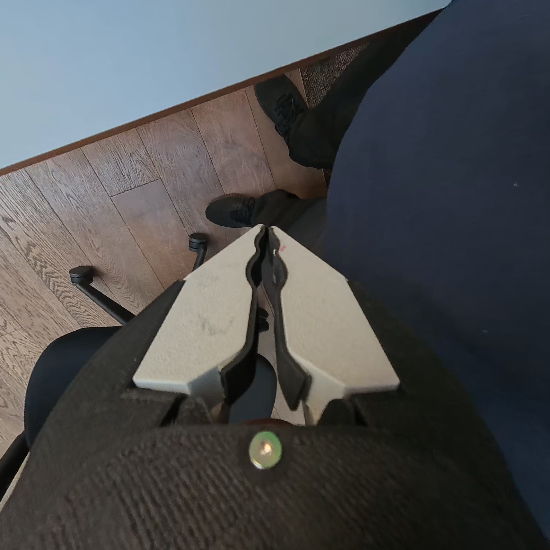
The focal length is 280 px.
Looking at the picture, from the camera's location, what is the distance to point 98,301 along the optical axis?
0.851m

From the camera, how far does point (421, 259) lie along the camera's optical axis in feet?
0.455

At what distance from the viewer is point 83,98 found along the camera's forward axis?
0.133m

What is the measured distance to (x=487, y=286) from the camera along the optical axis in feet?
0.378

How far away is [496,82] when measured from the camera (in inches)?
4.36

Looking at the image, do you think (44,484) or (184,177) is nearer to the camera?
(44,484)

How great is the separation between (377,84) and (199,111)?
75.6 centimetres

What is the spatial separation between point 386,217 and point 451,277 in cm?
4.6

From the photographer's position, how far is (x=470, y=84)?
0.119m

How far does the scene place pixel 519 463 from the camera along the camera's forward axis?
116 mm

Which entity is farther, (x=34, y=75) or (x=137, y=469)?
(x=34, y=75)

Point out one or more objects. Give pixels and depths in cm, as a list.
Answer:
- black chair seat (54,372): 54.7 cm
- wooden floor (80,210): 83.2 cm

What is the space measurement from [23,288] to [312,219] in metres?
1.056

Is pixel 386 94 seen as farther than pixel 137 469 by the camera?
Yes

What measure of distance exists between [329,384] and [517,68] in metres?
0.140

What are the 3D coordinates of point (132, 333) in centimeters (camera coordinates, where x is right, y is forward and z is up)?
(-3.9, 7.7, -1.5)

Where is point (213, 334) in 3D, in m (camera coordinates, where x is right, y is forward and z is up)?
(-0.017, 0.077, -0.016)

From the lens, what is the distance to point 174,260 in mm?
971
